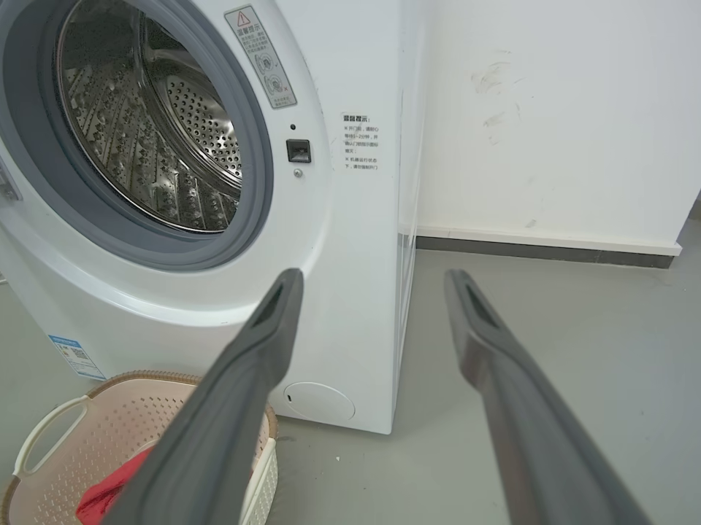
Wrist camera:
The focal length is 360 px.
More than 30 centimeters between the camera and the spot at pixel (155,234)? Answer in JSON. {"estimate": true}
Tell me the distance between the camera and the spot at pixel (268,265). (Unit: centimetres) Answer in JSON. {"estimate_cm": 45.0}
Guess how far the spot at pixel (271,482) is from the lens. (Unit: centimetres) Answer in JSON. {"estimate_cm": 47.6}
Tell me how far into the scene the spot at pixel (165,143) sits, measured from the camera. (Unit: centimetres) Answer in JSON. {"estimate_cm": 80.2}
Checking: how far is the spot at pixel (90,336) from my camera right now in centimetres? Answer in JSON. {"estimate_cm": 60.9}
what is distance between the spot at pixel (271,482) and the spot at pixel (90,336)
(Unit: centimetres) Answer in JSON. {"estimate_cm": 38.9}
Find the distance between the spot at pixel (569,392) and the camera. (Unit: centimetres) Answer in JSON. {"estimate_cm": 64.8}
